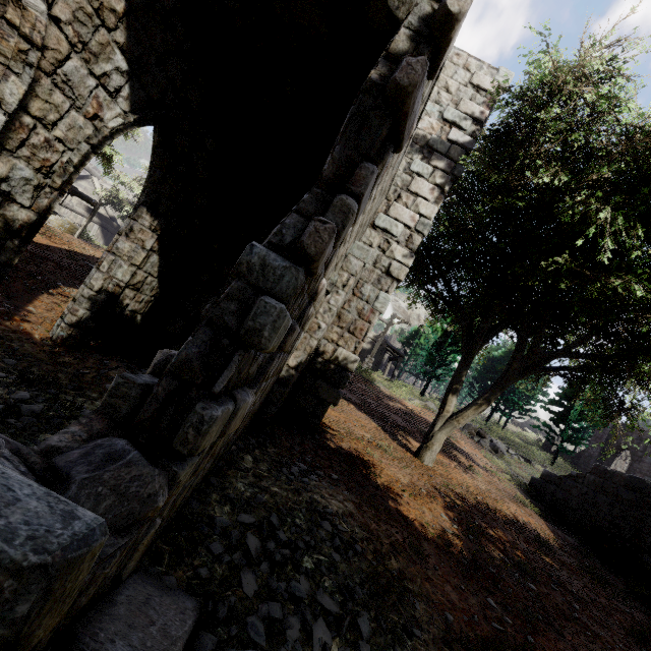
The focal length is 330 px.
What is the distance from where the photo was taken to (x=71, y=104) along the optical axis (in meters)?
3.54

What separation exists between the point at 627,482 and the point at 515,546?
6.35m

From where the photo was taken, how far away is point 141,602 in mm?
2117

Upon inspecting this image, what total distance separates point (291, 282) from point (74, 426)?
1700mm

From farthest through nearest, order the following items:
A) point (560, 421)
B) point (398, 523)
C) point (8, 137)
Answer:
point (560, 421) → point (398, 523) → point (8, 137)

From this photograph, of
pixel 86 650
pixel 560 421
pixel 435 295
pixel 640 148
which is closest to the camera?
pixel 86 650

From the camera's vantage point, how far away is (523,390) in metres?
33.5

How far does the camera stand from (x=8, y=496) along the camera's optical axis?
1116mm

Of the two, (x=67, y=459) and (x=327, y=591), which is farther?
(x=327, y=591)

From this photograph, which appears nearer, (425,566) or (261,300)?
(261,300)

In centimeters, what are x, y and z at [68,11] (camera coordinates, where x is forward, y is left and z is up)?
(310, 245, 299)

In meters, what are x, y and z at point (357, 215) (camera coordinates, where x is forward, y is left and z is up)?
(3.46, -0.34, 1.17)

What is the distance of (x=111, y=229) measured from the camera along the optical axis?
24.4 meters

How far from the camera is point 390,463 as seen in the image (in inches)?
297

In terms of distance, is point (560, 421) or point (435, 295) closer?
point (435, 295)

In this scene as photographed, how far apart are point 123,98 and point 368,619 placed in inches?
254

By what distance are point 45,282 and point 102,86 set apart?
200 inches

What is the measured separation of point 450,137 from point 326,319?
587 centimetres

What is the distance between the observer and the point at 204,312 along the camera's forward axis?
6.48 m

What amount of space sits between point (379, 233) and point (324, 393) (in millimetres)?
4021

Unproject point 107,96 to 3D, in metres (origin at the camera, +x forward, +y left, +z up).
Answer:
(3.85, 2.58, 2.71)

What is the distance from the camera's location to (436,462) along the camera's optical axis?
949cm

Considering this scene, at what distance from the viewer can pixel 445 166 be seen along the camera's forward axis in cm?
808
